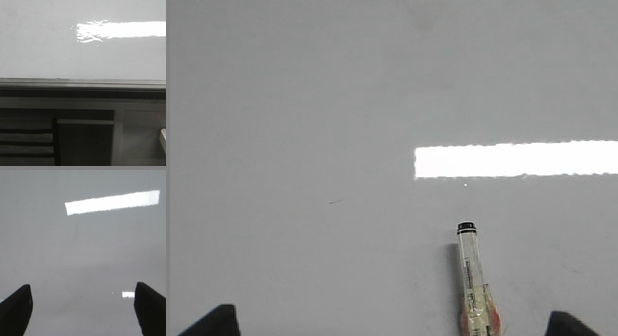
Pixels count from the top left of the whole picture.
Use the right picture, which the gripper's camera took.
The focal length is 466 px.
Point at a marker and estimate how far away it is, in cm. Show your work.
Position in the image: (478, 313)
Edges: (460, 320), (498, 313)
Size in pixels = √((498 − 460)² + (320 − 313)²) = 39 px
Real size ≈ 2.9 cm
Depth = focal length × real size / size in pixels = 466 × 2.9 / 39 = 34.7 cm
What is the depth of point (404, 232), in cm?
39.1
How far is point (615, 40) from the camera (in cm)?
45.7
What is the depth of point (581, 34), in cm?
45.9
